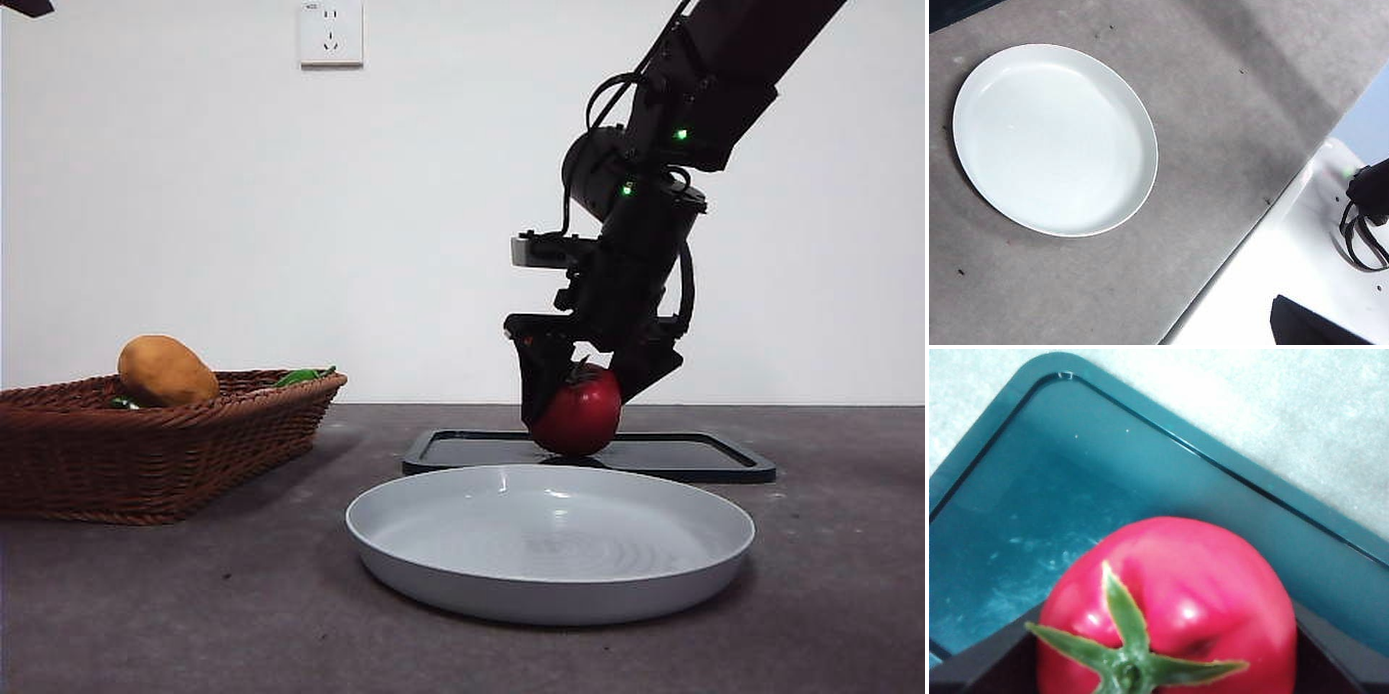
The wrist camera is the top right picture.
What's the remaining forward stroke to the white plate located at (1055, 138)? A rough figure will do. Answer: 31 centimeters
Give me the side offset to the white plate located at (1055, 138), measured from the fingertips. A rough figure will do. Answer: left by 4 centimeters
